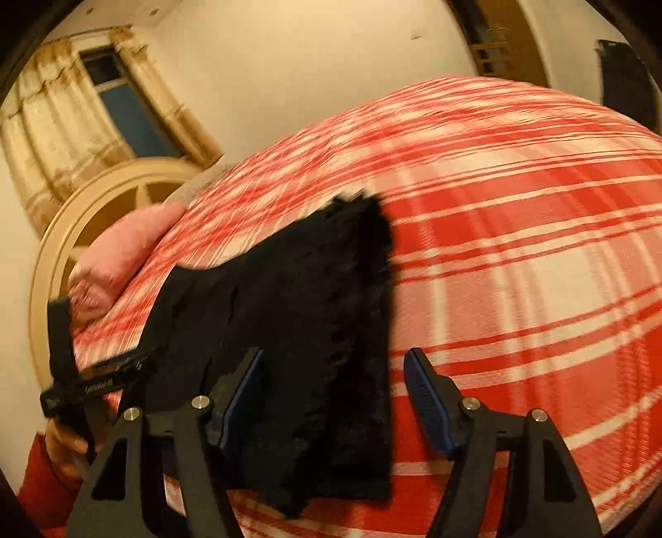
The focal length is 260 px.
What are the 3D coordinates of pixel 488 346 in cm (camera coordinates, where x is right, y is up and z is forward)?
(7.6, -3.1, 10.6)

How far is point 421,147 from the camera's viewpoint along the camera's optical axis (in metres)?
0.300

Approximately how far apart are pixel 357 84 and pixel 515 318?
2.252 meters

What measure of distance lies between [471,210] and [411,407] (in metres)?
0.148

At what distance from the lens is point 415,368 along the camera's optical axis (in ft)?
0.315

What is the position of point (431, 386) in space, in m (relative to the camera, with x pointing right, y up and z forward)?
(0.035, -0.037, 0.082)

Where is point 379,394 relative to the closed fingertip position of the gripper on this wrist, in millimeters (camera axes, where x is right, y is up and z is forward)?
(20, -15, -19)

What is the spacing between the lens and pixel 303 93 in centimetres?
160.9

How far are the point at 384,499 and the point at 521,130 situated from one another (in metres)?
0.415

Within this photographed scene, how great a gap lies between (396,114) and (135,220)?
3.169 feet

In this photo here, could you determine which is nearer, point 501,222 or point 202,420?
point 202,420

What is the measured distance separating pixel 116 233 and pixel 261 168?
0.597 metres

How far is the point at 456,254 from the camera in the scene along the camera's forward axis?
0.150m

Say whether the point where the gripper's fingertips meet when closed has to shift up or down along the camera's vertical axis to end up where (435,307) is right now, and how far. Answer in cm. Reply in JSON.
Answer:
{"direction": "up", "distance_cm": 2.3}

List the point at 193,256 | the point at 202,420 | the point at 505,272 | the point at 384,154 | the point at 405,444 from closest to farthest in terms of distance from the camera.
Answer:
1. the point at 202,420
2. the point at 405,444
3. the point at 505,272
4. the point at 384,154
5. the point at 193,256

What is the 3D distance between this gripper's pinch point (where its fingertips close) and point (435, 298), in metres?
0.065

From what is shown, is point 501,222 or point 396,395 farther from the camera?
point 501,222

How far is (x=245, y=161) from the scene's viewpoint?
53.89 inches

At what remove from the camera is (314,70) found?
4.953 feet

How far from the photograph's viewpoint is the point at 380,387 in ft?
0.370

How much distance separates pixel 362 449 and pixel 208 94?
233.0 cm

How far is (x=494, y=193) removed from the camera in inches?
6.61

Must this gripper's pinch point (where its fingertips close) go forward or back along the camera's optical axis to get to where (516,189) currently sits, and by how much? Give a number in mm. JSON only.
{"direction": "forward", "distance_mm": 30}

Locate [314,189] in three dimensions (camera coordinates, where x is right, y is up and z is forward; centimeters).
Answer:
(-2.8, 13.7, 35.0)

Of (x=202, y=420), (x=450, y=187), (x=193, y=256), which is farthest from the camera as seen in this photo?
(x=193, y=256)

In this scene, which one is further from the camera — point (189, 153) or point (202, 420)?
point (189, 153)

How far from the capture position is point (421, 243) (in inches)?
6.69
